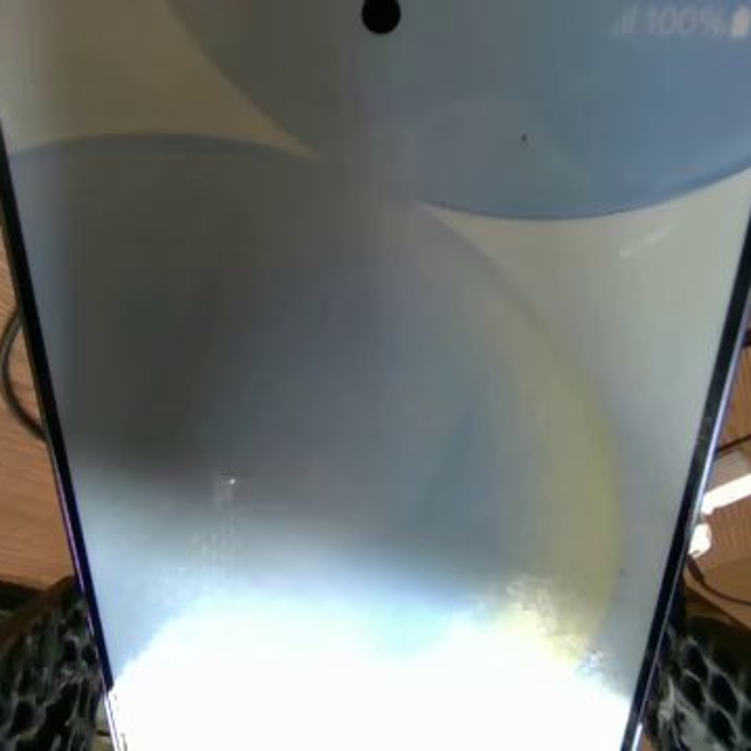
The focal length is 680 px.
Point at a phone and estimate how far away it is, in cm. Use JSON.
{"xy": [382, 215], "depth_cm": 6.2}
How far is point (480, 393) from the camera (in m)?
0.070
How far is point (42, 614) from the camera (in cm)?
7.9
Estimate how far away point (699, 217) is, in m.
0.061
